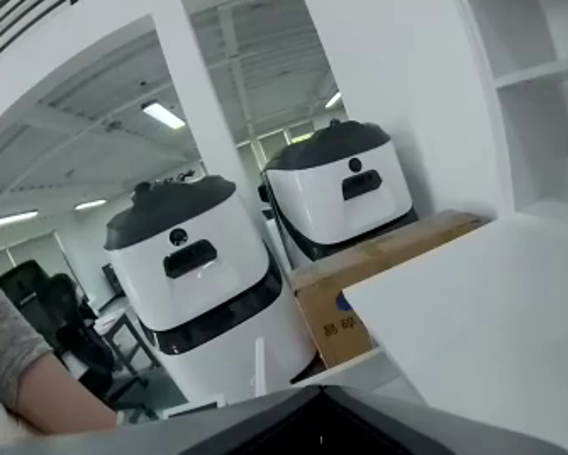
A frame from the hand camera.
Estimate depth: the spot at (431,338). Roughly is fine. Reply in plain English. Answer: The distance between the lens and the spot at (431,338) is 221 millimetres.
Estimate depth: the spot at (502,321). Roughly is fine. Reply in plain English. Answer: The distance between the lens and the spot at (502,321) is 192 millimetres.
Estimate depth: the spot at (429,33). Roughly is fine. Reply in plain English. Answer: The distance between the lens and the spot at (429,33) is 661 millimetres.
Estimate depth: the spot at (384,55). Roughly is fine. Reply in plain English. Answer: The distance between the lens and the spot at (384,55) is 969 millimetres.
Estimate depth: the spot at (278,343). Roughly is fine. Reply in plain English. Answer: The distance between the lens and the spot at (278,343) is 879 millimetres.
